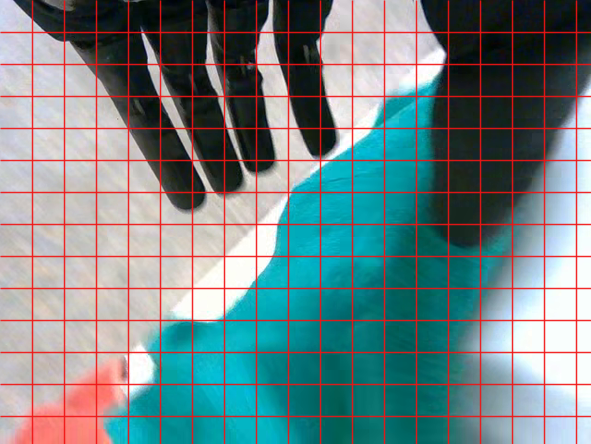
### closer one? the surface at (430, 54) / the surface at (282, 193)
The surface at (282, 193).

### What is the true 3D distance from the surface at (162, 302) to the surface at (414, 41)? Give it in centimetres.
81.7 centimeters.

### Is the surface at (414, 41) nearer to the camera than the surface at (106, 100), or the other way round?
The surface at (106, 100).

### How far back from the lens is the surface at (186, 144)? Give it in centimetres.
63.9 centimeters.

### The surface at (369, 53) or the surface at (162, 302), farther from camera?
The surface at (369, 53).

